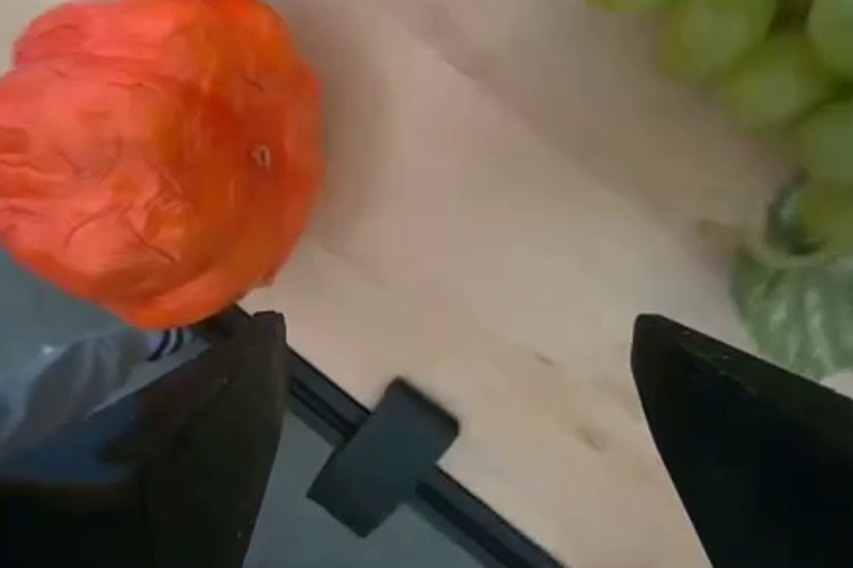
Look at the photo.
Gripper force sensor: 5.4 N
How far is it from the fingertips to the orange-red pepper at column 152, row 148? A rough figure will do.
Answer: 70 millimetres
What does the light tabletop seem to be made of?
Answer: Wood
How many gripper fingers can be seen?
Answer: Two
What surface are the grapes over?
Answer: They are over a pale, light-brown surface that looks like a wooden table.
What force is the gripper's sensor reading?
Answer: 5.4 N
